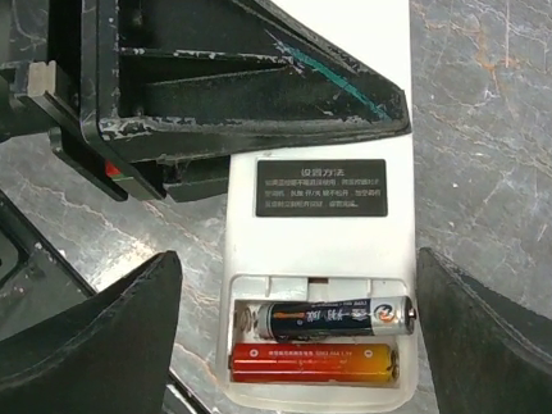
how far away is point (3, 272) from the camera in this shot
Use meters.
0.361m.
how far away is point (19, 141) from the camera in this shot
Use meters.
0.381m.
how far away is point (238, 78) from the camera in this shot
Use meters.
0.159m.
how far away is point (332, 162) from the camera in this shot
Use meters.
0.158m.
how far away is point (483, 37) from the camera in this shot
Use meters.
0.378m.
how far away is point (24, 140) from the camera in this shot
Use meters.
0.381m.
